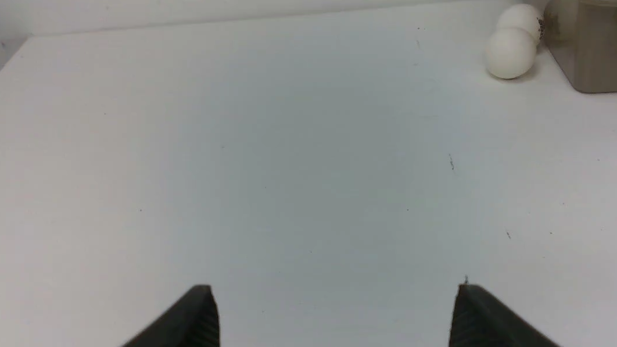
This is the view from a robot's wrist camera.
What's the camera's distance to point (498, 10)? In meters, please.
approximately 0.530 meters

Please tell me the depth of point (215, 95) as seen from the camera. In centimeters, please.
approximately 45.0 centimeters

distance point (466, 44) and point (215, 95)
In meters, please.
approximately 0.232 meters

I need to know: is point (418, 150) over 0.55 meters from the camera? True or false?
false

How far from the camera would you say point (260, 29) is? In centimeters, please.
approximately 53.9 centimeters

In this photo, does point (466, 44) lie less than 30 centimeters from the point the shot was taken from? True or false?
false

